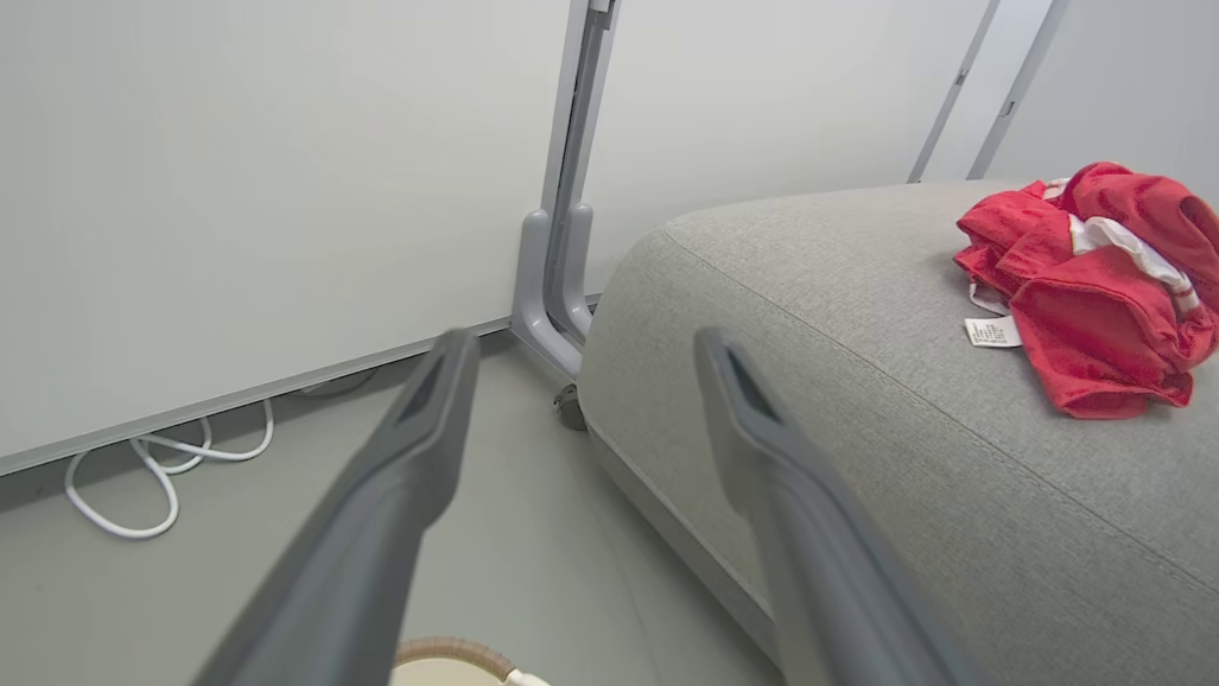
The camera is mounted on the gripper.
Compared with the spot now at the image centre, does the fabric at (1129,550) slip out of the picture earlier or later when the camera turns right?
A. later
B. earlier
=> A.
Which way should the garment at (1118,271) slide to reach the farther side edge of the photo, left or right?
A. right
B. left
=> B.
